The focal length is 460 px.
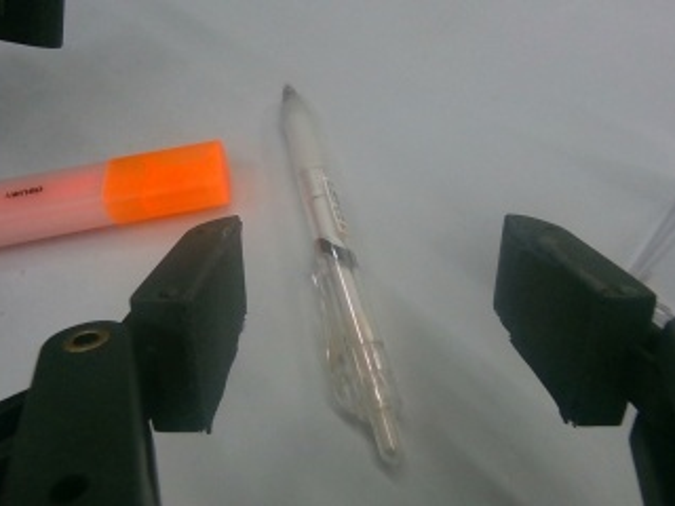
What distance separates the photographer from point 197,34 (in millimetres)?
233

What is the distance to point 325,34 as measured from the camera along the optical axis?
0.22 meters

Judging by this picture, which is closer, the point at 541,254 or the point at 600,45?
the point at 541,254

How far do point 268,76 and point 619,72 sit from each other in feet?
0.49

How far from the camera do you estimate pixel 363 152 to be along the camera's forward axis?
175 mm

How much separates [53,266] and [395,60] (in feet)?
0.53

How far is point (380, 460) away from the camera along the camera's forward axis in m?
0.11

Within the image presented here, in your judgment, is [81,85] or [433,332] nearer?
[433,332]

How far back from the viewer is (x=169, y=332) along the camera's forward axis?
6.9 cm

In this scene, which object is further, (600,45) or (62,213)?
(600,45)

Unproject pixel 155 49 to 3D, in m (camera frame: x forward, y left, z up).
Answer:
(0.229, 0.091, 0.102)

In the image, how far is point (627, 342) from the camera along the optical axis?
7.1 centimetres

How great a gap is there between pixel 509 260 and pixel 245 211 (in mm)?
98

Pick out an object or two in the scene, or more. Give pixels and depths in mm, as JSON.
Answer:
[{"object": "pen", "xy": [340, 275], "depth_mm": 145}, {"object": "orange highlighter", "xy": [60, 199], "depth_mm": 150}]

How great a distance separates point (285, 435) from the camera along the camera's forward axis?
119 mm

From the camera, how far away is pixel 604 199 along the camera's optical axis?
15.3 centimetres

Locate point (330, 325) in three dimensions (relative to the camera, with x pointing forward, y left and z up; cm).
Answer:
(13.5, 0.2, -2.1)

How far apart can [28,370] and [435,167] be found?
14.6 cm
